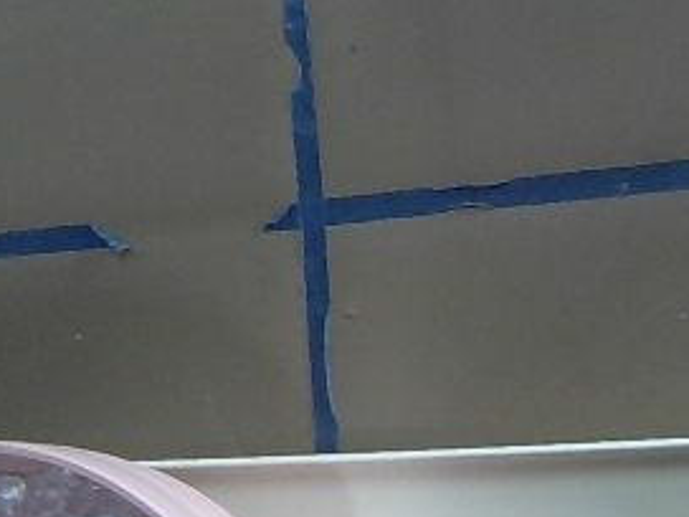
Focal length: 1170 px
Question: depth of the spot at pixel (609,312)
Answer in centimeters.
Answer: Maybe 39.3 centimeters.

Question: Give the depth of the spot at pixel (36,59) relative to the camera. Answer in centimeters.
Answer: Estimated at 48.0 centimeters.

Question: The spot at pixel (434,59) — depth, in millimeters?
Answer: Estimated at 418 millimeters.

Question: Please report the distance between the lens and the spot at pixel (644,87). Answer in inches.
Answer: Around 15.3 inches.

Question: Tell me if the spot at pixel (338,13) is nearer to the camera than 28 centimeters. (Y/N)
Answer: N

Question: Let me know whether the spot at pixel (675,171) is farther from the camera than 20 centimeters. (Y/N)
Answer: Y

